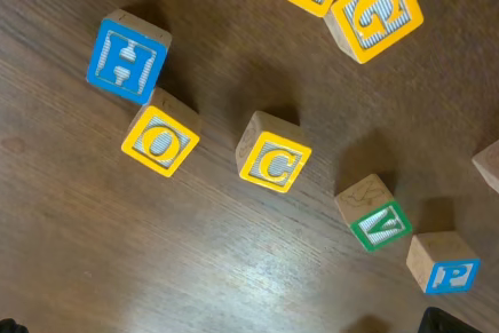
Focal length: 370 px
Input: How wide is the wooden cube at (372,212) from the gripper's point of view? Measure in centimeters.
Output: 2.9 centimeters.
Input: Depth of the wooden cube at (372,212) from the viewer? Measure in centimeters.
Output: 21.7 centimeters.
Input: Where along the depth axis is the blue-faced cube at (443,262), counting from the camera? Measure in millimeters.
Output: 242 millimeters.
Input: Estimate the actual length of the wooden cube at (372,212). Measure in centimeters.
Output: 4.1 centimeters.
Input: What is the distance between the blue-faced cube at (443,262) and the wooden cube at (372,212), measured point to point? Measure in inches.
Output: 2.8 inches.
